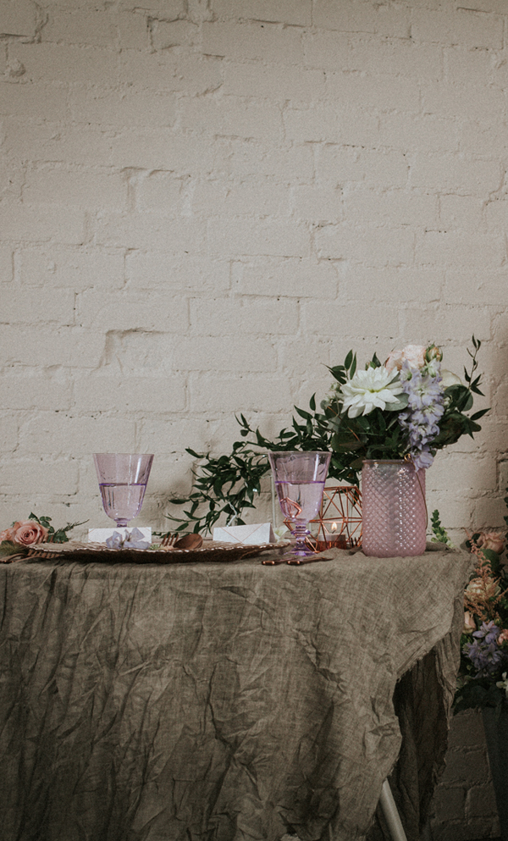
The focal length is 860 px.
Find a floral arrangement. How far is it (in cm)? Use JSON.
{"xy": [344, 430], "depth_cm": 128.9}
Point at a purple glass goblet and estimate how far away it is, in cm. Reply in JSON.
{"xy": [300, 492], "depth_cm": 123.3}
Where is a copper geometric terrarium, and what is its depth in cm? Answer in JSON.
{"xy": [337, 520], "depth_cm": 139.4}
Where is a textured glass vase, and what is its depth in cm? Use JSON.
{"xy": [393, 509], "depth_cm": 125.4}
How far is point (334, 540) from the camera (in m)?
1.388
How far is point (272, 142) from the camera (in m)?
1.761
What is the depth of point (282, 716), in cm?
111.5
